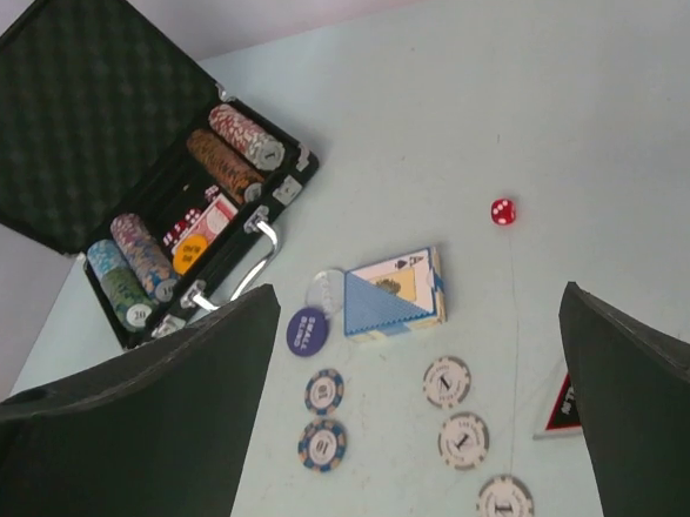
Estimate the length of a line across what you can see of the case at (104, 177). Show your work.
True span: about 29.8 cm
Edges: (48, 246), (198, 66)
Apparent span = sqrt((198 - 48)^2 + (246 - 66)^2) = 234 px
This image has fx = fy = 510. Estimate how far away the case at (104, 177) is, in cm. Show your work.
Depth = focal length * true span / apparent span = 510 * 29.8 / 234 = 64.9 cm
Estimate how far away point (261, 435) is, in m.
0.463
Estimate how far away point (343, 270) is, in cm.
50.5
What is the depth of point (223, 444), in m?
0.110
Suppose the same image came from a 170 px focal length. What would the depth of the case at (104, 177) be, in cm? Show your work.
Depth = focal length * true span / apparent span = 170 * 29.8 / 234 = 21.6 cm
